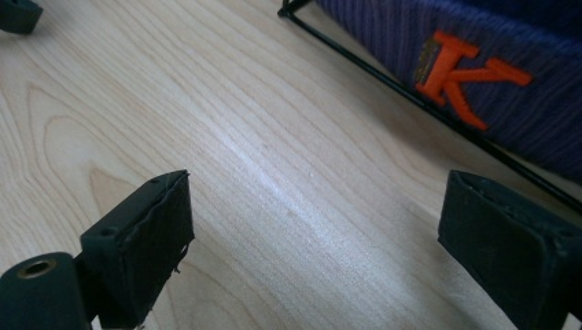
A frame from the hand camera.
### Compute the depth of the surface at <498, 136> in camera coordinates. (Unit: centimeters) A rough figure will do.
11cm

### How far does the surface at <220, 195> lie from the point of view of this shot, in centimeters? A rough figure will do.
12cm

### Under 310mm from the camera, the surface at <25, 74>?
yes

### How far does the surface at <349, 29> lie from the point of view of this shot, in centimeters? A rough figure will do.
15cm

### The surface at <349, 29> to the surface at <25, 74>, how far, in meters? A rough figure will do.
0.17m

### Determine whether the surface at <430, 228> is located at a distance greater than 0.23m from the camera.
no

